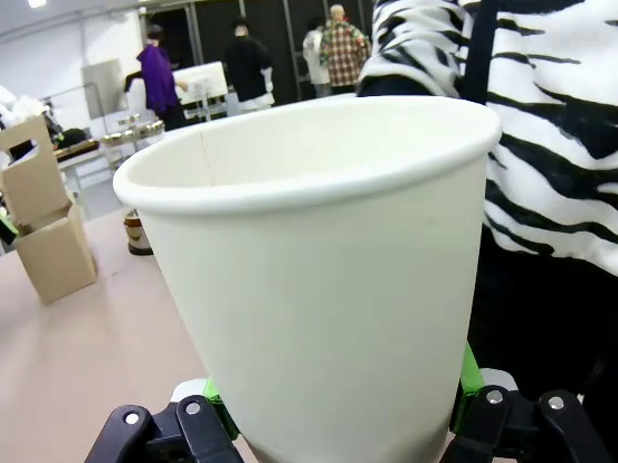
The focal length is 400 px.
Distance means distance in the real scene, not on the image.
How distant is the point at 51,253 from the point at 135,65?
19.637 feet

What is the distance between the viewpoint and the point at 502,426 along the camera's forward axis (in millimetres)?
82

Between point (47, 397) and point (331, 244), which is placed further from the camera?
point (47, 397)

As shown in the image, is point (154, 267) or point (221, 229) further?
point (154, 267)

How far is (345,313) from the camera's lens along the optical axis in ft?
0.226

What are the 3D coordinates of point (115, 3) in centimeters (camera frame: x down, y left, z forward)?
(-327.9, 280.7, 476.9)

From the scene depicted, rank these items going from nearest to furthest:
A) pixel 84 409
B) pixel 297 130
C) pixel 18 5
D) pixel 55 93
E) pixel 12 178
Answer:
pixel 297 130 < pixel 84 409 < pixel 12 178 < pixel 18 5 < pixel 55 93

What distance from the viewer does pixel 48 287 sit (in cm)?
43.4

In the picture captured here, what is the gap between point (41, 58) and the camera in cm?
461.0

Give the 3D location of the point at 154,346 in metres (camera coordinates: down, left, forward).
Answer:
(0.101, 0.138, 0.335)

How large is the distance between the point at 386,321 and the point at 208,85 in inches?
195.75

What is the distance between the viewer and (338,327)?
0.230ft

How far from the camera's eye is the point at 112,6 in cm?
486.4

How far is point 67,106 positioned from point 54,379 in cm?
607.8

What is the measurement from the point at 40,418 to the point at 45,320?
178mm

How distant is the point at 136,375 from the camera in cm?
30.0

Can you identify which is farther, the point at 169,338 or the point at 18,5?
the point at 18,5

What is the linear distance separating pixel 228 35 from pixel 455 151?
6338 mm

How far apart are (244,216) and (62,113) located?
634.8cm

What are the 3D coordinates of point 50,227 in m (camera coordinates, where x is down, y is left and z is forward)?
(-0.006, 0.312, 0.424)

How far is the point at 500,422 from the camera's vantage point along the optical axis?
83 millimetres

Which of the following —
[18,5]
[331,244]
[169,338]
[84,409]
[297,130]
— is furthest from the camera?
[18,5]

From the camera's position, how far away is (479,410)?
8.8 centimetres
